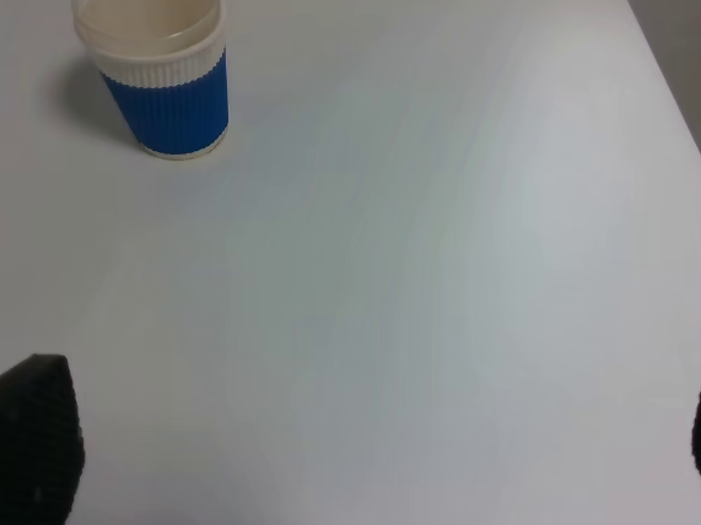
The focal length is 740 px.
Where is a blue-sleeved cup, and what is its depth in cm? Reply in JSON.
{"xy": [163, 59], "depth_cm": 38.8}
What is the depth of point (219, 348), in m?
0.391
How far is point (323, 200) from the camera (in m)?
0.453
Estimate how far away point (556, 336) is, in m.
0.404
